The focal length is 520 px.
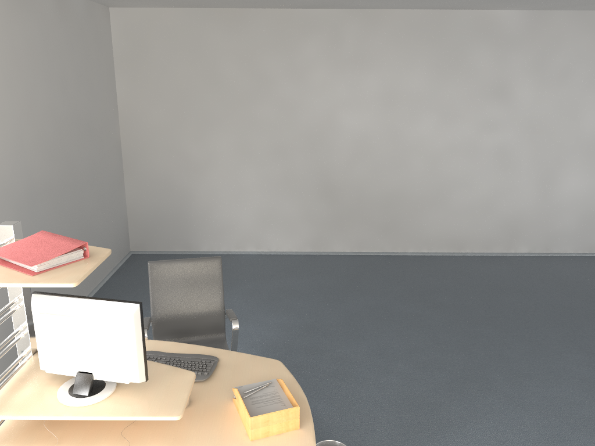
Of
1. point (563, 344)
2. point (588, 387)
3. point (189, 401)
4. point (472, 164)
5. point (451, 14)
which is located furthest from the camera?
point (472, 164)

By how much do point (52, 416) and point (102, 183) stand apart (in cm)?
403

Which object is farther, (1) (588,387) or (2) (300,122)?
(2) (300,122)

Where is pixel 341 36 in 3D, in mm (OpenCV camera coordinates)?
(513, -2183, 6022)

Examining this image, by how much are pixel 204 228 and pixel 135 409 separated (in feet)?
15.0

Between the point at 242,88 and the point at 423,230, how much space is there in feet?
9.52

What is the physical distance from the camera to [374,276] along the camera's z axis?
19.7 feet

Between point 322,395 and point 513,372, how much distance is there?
1550 mm

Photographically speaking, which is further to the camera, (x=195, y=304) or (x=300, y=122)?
(x=300, y=122)

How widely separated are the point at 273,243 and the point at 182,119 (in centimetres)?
192

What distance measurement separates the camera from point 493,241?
264 inches

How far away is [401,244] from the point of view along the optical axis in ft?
22.0

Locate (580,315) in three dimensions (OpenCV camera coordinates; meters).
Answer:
(2.77, 0.91, 5.04)

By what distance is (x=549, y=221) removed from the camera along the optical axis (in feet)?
21.8

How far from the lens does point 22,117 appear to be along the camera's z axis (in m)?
4.08

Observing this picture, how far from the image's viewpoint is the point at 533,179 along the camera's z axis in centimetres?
649

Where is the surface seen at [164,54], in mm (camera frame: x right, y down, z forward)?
(-1565, -1990, 6075)

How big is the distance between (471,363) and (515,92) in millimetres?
3588

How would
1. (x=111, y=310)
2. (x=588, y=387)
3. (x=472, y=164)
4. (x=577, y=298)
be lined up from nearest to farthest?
(x=111, y=310) < (x=588, y=387) < (x=577, y=298) < (x=472, y=164)

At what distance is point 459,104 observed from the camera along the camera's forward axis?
6.24 m

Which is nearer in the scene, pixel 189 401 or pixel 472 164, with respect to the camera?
pixel 189 401

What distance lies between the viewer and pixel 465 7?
574 cm

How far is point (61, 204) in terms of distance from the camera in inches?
187
